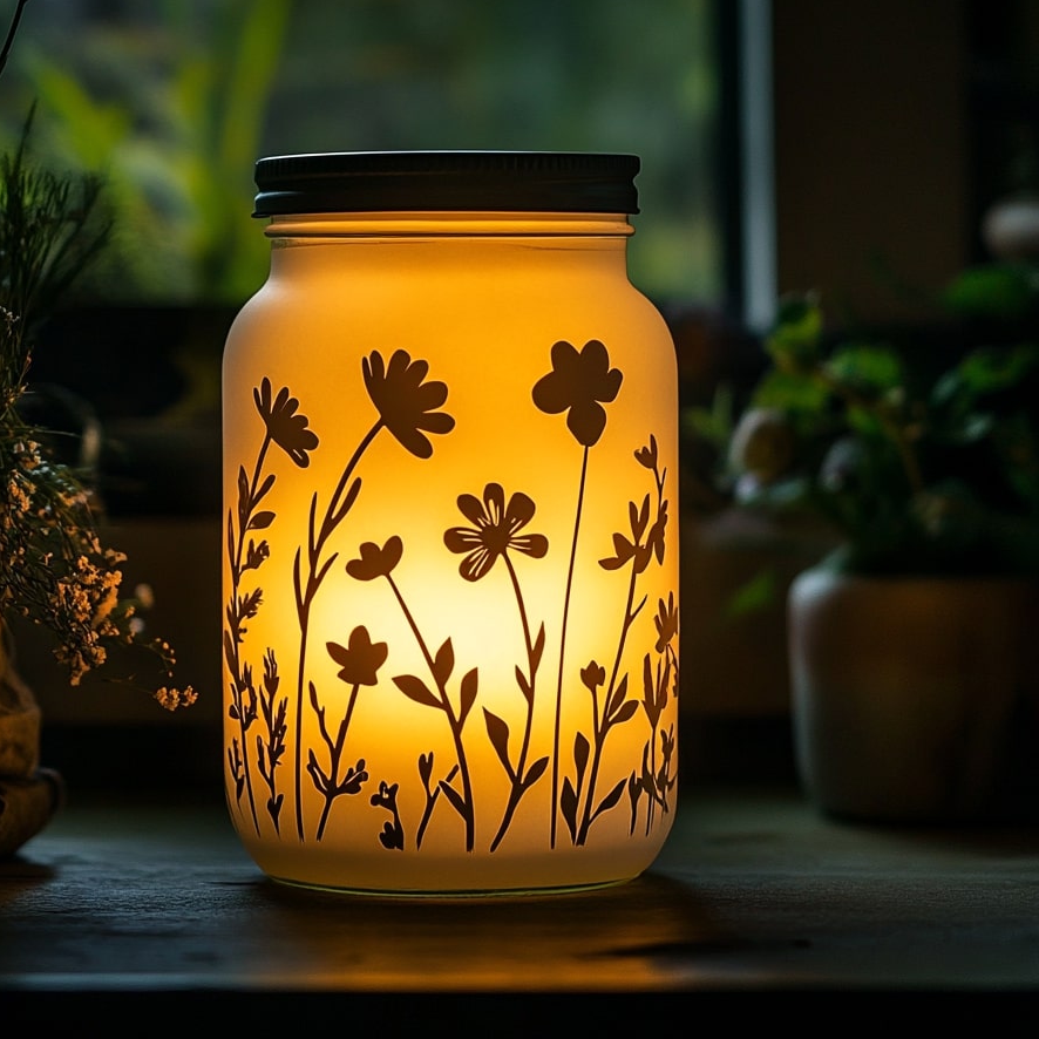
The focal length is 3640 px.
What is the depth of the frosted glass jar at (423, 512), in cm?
74.0
